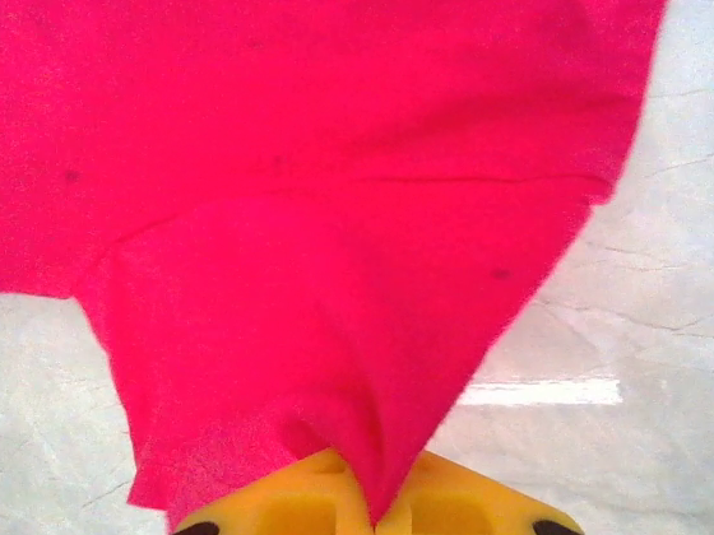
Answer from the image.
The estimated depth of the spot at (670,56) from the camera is 17.7 cm.
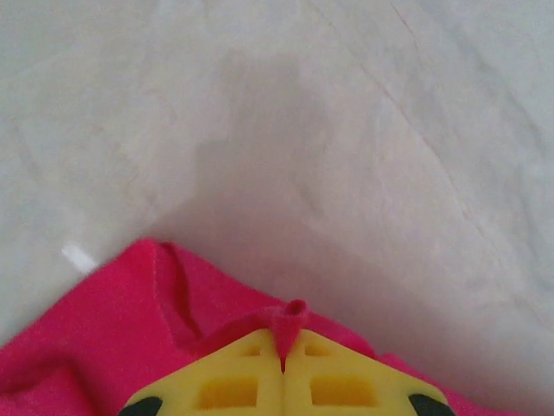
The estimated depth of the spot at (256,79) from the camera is 14.6 cm.
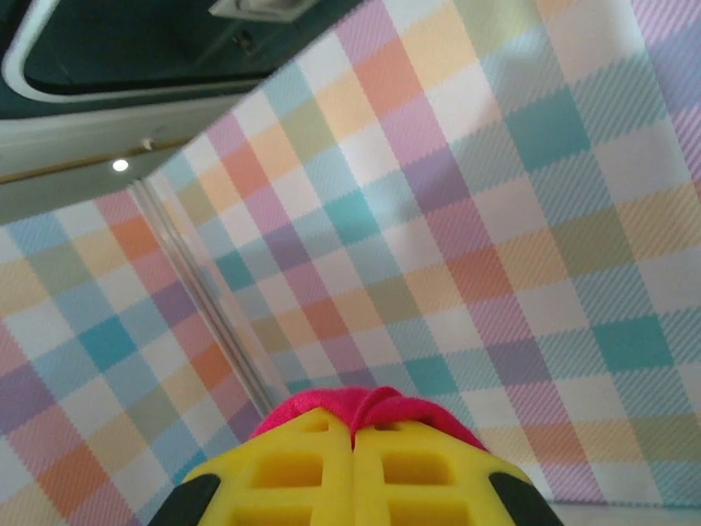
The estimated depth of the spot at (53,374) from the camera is 77.6 cm.
